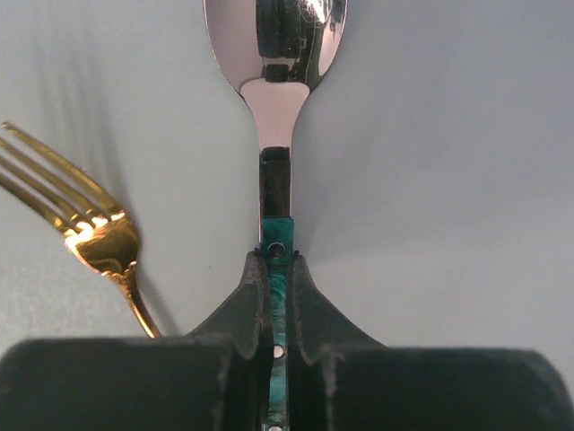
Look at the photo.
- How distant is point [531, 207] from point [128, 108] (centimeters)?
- That's roughly 15.3 cm.
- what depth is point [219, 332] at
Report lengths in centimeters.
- About 7.5 cm from the camera.
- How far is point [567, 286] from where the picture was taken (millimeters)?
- About 162 mm.
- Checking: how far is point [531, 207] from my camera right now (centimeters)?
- 14.9 cm from the camera.
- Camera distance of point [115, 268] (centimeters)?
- Close to 15.1 cm.
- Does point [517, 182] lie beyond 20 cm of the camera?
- No
